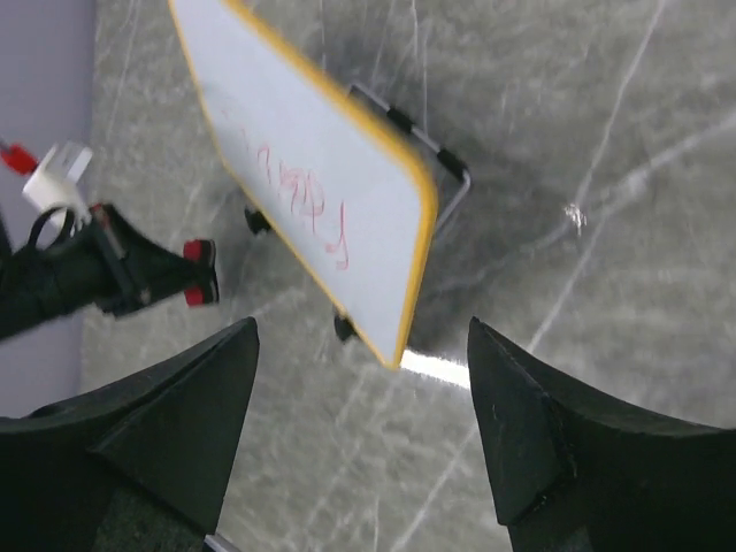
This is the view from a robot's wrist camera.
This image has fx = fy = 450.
Find the depth of point (547, 354). Use centimeters. 31.5 centimetres.
Where along the depth axis is the whiteboard located at (312, 173), counting from the camera in centimeters? Maybe 28.1 centimetres.
For this image, is the camera closer to point (432, 493) or not, when compared with point (538, 36)? Write 1 for yes and 0 for no. 0
which one is more distant point (492, 339) or point (319, 323) It's point (319, 323).
Based on this photo, what's the distance between point (524, 94) and the whiteboard located at (312, 173) in centimeters? About 16.2 centimetres, straight-line.
Please tell me the depth of point (464, 219) as seen from the camera. Use centimeters. Depth: 34.6 centimetres.
What's the camera depth reading for point (524, 94) in centimeters? 31.7 centimetres, roughly.
Any idea how far point (319, 323) is from point (432, 493) in centimeters? About 17.8 centimetres.
